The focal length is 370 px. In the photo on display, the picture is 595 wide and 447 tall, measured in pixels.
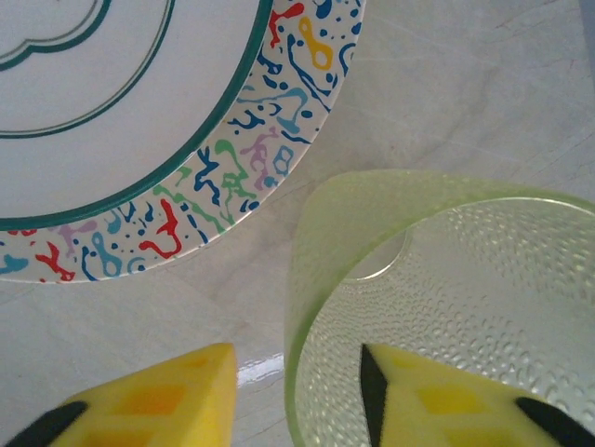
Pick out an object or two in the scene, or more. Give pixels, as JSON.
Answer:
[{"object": "pale-green cup", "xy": [446, 280]}]

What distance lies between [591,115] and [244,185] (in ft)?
0.553

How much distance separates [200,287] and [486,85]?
16.7cm

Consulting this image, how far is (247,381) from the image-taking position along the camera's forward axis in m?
0.200

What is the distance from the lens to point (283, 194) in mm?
174

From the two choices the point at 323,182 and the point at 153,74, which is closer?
the point at 153,74

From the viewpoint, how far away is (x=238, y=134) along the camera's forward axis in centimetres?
14.9

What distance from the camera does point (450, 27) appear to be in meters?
0.159

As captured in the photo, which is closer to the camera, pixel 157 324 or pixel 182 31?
pixel 182 31

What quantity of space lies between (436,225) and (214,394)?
0.131 meters

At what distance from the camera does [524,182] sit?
0.180 m

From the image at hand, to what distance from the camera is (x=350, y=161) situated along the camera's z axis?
17.2cm

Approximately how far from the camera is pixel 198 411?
0.062m

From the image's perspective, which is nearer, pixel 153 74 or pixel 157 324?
pixel 153 74

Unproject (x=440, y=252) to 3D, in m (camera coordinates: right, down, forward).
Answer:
(0.069, 0.013, 0.172)

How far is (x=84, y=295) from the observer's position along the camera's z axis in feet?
0.592

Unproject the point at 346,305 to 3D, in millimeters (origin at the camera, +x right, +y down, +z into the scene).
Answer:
(26, 40, 179)

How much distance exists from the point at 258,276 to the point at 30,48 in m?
0.132
